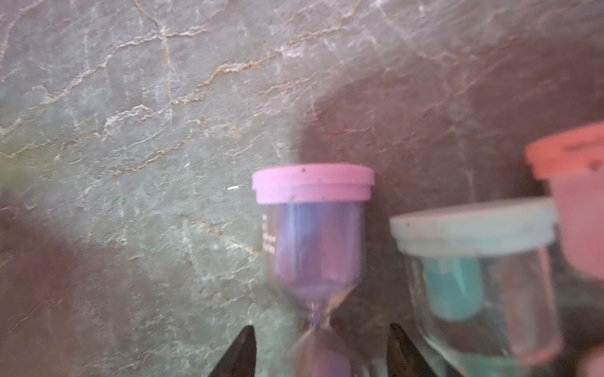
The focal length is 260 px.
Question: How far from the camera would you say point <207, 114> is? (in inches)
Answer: approximately 5.7 inches

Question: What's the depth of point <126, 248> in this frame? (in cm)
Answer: approximately 16.3 centimeters

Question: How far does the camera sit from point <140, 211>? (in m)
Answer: approximately 0.160 meters

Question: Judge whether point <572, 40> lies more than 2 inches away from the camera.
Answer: yes

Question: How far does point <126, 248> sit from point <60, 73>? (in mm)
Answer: approximately 128 millimeters

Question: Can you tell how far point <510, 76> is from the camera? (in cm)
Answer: approximately 9.4 centimeters

